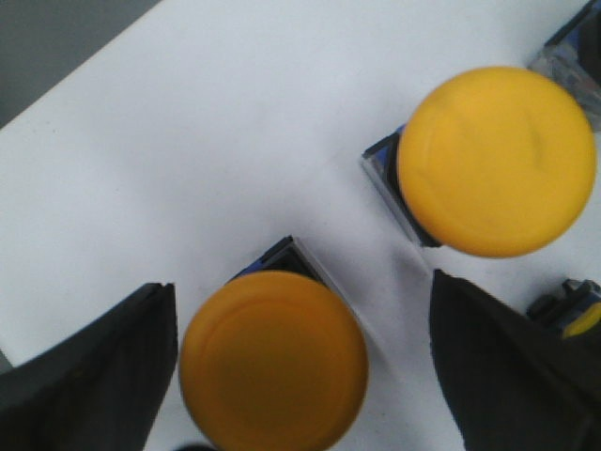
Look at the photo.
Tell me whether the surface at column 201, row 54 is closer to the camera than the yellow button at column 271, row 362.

no

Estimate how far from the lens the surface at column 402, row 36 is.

16.6 centimetres or so.

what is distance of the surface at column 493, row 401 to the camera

8.9 centimetres, roughly.

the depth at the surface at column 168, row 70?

Looks like 16.9 centimetres.

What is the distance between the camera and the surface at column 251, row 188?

Somewhere near 16.8 centimetres.

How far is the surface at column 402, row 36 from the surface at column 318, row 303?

Just about 11.4 centimetres.

